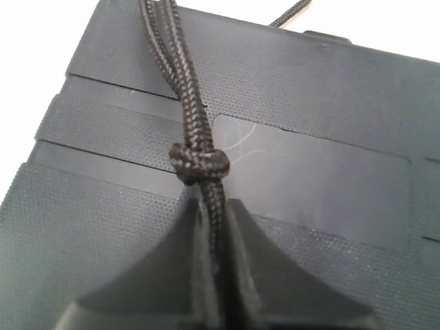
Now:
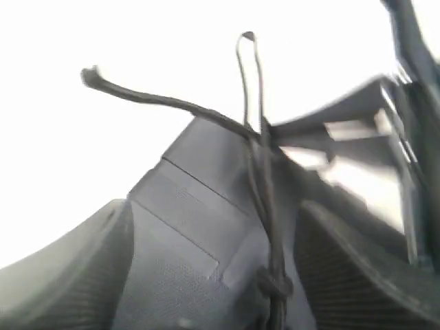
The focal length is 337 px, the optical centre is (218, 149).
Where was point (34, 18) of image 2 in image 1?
out of view
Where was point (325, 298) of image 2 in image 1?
on the gripper
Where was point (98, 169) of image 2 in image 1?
[13, 145]
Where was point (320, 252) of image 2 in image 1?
on the gripper
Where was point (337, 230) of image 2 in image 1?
on the gripper
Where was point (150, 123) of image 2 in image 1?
[62, 67]
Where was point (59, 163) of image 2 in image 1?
out of view
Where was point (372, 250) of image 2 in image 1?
on the gripper
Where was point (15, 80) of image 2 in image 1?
out of view
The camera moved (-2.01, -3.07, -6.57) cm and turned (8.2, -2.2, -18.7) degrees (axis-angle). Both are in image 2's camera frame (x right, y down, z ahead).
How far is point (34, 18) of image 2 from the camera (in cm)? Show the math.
In image 1: out of view, so can't triangulate
Depth by eye ≈ 38.6 cm
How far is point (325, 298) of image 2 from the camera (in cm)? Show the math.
In image 1: it moves with the camera, so can't triangulate
Depth by eye ≈ 9.4 cm
